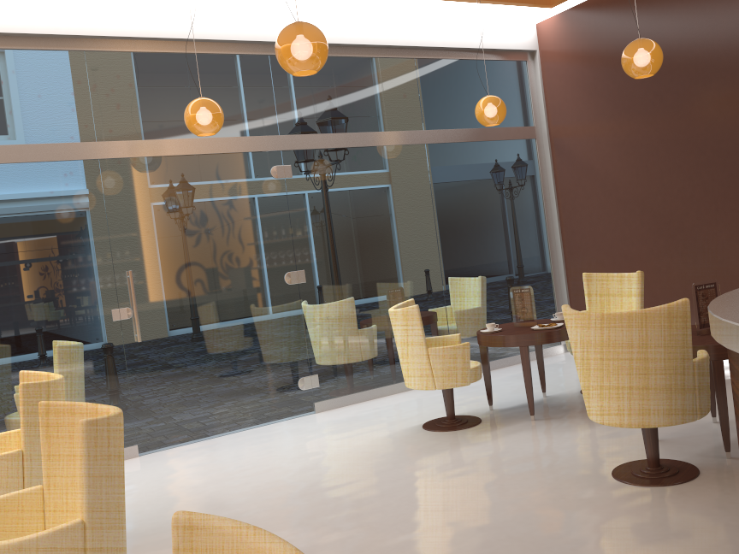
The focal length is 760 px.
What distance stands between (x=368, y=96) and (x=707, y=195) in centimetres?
338

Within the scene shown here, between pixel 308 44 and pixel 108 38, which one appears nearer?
pixel 308 44

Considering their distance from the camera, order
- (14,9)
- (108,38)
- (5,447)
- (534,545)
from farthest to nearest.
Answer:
(108,38)
(14,9)
(5,447)
(534,545)

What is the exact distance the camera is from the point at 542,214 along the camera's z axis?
8.69m

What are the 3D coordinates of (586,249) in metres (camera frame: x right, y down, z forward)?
(2.42, -0.31, 8.40)

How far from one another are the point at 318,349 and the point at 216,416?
44.8 inches

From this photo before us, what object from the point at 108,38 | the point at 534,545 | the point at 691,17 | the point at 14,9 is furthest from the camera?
the point at 691,17

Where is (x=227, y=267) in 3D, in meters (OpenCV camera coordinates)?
(-1.27, -0.09, 6.83)

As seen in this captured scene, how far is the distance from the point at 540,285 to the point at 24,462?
602 centimetres

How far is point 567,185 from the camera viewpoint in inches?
335

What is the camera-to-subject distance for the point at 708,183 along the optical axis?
6.91 m

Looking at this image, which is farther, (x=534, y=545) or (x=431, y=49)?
(x=431, y=49)

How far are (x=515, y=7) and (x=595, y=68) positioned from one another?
1101mm

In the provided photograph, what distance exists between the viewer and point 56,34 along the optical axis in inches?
240

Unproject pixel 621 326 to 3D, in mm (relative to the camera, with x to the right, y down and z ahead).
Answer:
(1328, 259, 3979)

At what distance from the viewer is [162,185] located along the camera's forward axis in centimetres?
656

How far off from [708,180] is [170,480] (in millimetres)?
5311

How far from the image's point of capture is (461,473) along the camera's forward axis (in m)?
4.81

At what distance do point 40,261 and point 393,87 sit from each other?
3.77 m

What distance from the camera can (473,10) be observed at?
318 inches

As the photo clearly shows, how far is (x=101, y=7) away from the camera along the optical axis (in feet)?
20.6

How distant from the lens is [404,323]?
19.1ft

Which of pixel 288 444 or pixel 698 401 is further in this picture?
pixel 288 444
